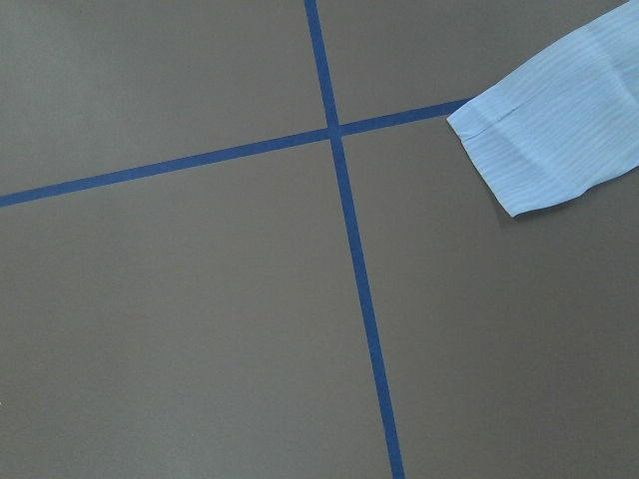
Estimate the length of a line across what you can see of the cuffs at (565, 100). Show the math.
Physical size ~ 11.8 cm
Opposite edges: (538, 53), (610, 178)
Apparent size = sqrt((610 - 538)**2 + (178 - 53)**2) = 144 px
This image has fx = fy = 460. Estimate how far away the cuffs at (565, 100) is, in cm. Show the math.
Distance = focal length * physical size / apparent size = 460 * 11.8 / 144 = 37.7 cm
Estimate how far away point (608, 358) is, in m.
0.366
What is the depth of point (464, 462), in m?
0.372
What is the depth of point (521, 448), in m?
0.369
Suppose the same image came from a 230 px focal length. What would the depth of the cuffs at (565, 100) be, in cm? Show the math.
Distance = focal length * physical size / apparent size = 230 * 11.8 / 144 = 18.8 cm
